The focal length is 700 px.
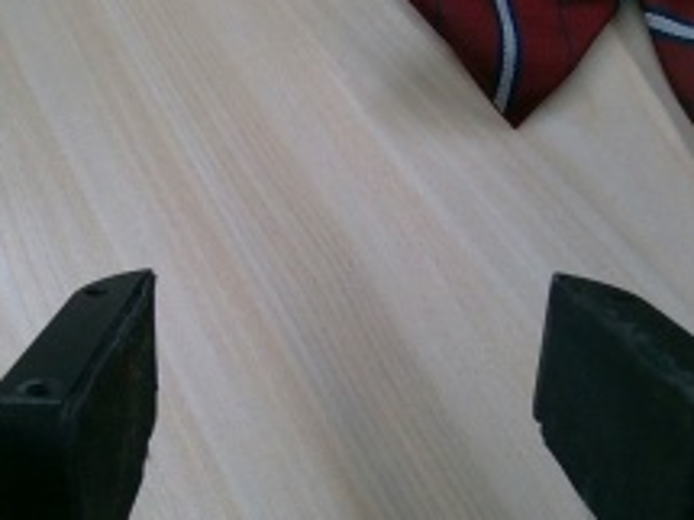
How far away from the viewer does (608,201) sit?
19.0 centimetres

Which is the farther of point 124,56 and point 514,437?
point 124,56

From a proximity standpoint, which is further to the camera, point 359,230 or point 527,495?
point 359,230

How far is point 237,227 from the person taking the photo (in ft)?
0.636

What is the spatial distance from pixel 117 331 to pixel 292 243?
11.0cm

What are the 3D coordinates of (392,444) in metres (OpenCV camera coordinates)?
(0.011, 0.045, 0.173)

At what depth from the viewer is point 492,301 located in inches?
7.21

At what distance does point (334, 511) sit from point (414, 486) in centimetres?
2.0

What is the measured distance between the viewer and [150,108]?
0.682ft

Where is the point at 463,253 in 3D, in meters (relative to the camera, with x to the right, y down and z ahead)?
(0.030, -0.002, 0.188)

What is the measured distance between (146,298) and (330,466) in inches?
3.69

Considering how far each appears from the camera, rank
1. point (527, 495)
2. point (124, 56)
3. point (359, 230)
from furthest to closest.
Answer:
point (124, 56) → point (359, 230) → point (527, 495)

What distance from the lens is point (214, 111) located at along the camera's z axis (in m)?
0.206

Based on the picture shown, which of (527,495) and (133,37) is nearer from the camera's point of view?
(527,495)

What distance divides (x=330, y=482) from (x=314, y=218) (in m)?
0.070

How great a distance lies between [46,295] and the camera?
190 millimetres

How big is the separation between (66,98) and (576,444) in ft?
0.595

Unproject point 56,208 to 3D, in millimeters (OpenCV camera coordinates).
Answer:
(-85, -15, 199)

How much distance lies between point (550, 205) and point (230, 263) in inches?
3.40

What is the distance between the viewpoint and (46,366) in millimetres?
71

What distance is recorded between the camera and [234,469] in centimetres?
17.2

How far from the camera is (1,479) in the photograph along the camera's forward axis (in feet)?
0.215

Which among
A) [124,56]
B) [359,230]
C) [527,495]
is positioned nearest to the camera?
[527,495]
